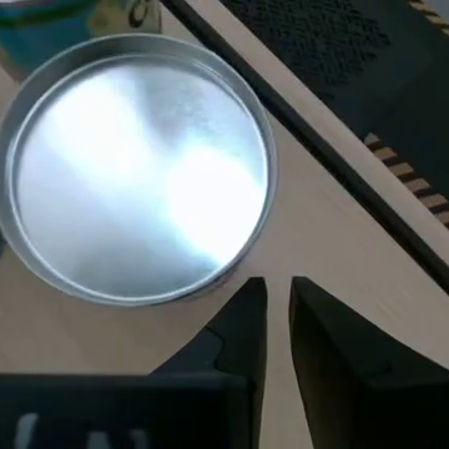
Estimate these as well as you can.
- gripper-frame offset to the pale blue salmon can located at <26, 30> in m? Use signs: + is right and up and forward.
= -0.07, 0.07, 0.03
